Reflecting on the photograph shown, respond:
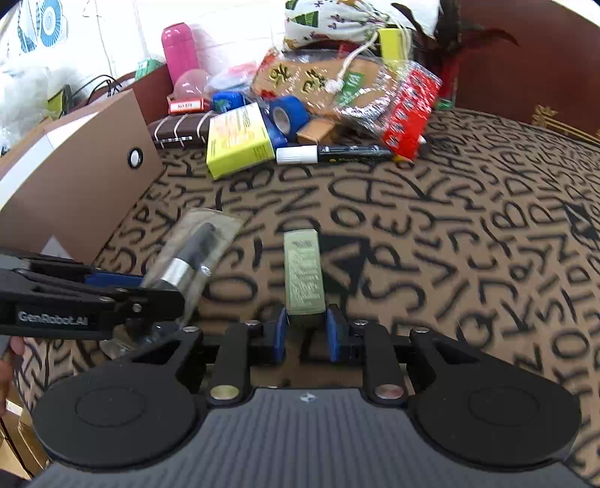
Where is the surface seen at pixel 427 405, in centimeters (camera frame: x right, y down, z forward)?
(2.5, 3.5, 4.9)

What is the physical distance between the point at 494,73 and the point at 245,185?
0.426 metres

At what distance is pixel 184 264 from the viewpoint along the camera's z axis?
0.609 ft

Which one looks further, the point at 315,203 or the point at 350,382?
the point at 315,203

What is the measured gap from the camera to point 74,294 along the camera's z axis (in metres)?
0.092

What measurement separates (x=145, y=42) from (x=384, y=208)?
65.9cm

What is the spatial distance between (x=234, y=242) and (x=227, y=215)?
0.037 meters

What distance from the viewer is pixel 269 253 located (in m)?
0.211

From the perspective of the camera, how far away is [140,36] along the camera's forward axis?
1.409ft

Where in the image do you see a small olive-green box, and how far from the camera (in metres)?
(303, 271), 0.147 metres

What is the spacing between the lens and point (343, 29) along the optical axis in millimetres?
261

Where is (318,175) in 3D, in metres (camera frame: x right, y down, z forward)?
(0.010, -0.066, 0.270)

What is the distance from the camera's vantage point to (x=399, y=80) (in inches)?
9.49

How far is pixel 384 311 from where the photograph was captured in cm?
16.8

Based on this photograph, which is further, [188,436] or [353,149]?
[353,149]

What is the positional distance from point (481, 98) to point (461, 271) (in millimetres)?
363

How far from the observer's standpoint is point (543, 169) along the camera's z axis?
250 millimetres

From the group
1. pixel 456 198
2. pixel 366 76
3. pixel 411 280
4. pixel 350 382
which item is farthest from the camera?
pixel 366 76
